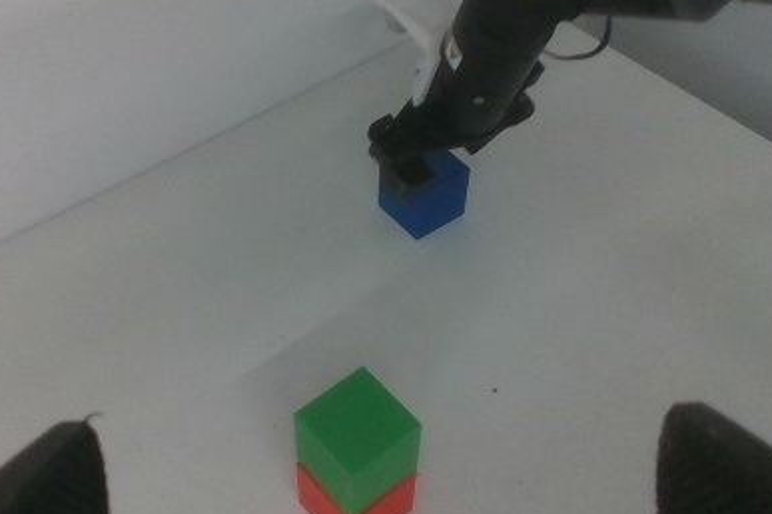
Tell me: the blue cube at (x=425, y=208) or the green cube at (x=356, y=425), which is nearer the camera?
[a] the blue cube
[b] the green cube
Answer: [b] the green cube
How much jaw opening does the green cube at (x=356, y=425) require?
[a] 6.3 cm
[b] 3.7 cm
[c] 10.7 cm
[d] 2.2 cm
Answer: [a] 6.3 cm
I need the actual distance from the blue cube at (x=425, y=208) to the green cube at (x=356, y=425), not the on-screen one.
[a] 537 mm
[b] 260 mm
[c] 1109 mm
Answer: [b] 260 mm
